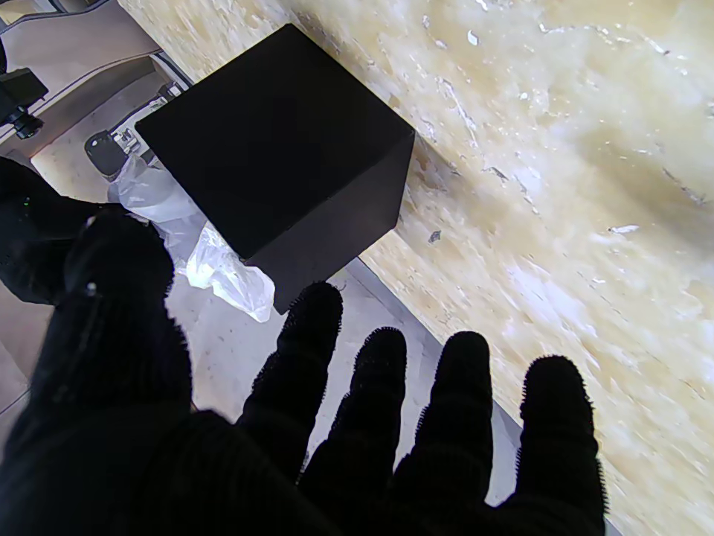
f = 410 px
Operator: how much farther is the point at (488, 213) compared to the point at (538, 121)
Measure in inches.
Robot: 3.1 inches
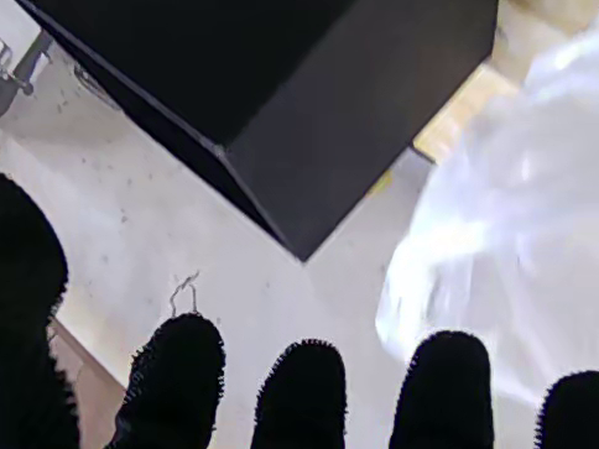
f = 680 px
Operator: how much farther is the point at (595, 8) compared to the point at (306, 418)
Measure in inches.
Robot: 6.4 inches
